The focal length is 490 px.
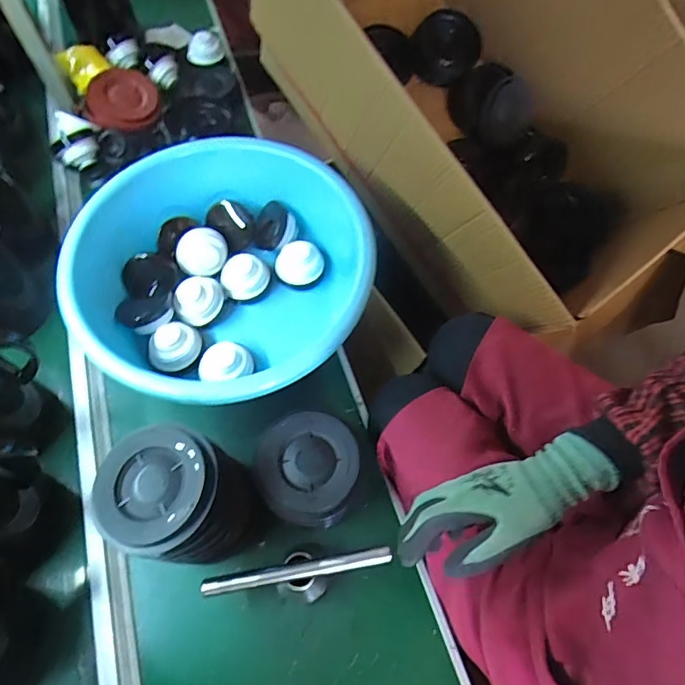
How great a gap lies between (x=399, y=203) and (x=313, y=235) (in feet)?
0.47

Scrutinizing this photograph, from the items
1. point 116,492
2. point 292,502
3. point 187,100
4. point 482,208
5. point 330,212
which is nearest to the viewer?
point 116,492

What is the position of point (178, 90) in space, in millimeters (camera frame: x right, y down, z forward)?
(-270, -414, 801)

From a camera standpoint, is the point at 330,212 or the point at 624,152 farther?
the point at 624,152

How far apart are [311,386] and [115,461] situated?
0.861ft

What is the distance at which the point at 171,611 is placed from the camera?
0.54 meters

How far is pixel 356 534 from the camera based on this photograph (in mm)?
591

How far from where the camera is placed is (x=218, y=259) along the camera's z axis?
682mm

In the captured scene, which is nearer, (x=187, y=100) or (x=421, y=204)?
(x=421, y=204)

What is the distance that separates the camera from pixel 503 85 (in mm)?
875

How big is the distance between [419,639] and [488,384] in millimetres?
298

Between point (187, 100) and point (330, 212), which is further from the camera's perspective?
point (187, 100)

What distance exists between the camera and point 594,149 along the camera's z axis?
0.93 meters

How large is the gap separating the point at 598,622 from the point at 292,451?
314mm

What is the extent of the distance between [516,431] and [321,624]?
315 mm

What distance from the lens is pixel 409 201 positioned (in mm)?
723

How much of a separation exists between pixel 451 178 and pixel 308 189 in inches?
7.67

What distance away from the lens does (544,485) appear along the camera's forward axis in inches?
15.76

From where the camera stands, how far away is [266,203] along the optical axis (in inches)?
28.42

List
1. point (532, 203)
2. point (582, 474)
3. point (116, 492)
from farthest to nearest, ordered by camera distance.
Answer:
point (532, 203), point (116, 492), point (582, 474)

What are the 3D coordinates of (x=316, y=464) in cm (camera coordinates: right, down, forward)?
(-2.9, 13.3, 53.3)

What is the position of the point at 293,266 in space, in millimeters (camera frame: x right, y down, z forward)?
(-72, -112, 716)

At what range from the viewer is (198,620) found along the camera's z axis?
541 millimetres
